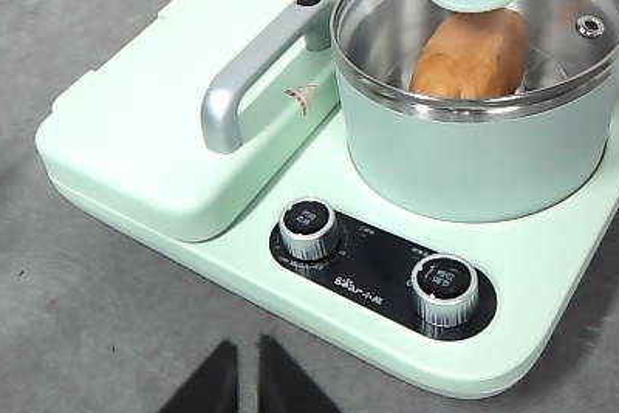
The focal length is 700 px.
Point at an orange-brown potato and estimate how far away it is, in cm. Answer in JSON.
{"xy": [474, 58], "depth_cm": 36.9}
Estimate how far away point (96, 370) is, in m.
0.45
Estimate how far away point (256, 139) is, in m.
0.44
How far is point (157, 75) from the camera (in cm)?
50.1
